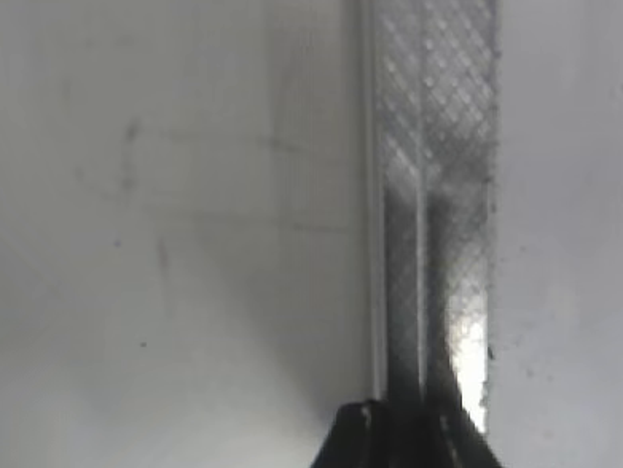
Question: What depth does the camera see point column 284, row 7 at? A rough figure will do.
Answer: approximately 11 centimeters

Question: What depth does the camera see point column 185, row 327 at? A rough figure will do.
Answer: approximately 12 centimeters

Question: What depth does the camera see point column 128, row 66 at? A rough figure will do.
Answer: approximately 11 centimeters

